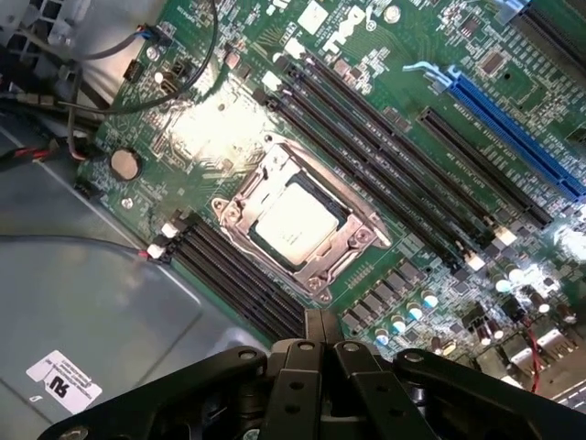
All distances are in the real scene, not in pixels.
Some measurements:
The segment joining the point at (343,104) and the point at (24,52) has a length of 211 millimeters.
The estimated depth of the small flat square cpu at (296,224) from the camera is 223 millimeters.
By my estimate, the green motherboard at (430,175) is 202 millimeters from the camera.
